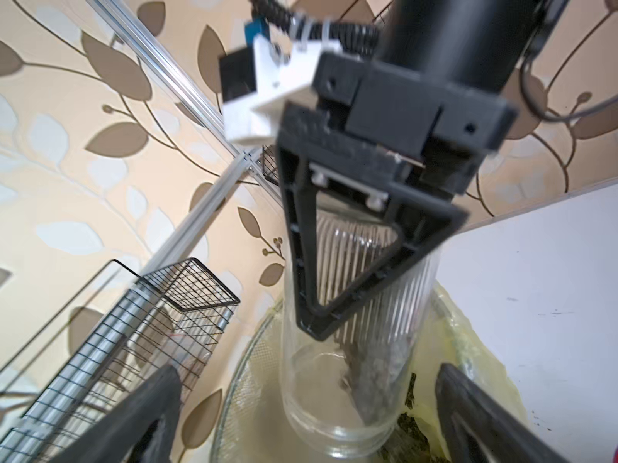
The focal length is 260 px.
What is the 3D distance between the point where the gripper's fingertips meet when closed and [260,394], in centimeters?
26.3

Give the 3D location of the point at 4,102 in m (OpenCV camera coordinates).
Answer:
(-0.434, -0.172, 0.366)

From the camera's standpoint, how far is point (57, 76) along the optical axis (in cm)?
42.5

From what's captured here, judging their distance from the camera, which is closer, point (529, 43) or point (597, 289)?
point (529, 43)

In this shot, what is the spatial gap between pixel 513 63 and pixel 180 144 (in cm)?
58.7

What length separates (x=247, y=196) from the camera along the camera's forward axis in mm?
643

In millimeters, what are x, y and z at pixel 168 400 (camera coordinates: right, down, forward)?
(-47, 53, 86)

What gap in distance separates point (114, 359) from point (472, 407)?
43.6 centimetres

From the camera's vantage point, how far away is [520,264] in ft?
1.463

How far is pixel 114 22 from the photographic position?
52.1cm

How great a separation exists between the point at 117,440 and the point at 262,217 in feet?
1.984

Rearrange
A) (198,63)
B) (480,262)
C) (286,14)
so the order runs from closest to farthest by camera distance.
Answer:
(286,14) < (480,262) < (198,63)

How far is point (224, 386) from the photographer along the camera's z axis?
1.517 ft

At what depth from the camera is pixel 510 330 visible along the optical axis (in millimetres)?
397

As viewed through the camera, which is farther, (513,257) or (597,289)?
(513,257)

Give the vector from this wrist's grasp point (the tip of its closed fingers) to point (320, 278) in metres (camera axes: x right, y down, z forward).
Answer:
(0.006, -0.029, 0.030)

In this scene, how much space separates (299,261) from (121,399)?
0.403m

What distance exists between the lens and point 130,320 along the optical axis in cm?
37.8

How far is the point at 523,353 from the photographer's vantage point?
368 millimetres

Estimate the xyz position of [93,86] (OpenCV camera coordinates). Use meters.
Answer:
(-0.386, -0.244, 0.461)

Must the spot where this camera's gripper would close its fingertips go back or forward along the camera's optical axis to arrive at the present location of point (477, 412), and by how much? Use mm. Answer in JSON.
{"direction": "back", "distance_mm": 22}

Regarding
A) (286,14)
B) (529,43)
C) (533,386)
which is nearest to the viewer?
(529,43)

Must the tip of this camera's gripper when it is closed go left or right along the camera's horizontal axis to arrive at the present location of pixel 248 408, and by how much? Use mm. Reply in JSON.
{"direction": "left", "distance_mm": 70}

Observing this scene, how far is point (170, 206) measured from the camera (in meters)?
0.494

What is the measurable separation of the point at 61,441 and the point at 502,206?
2.685 ft

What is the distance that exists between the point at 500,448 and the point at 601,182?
67.0 cm
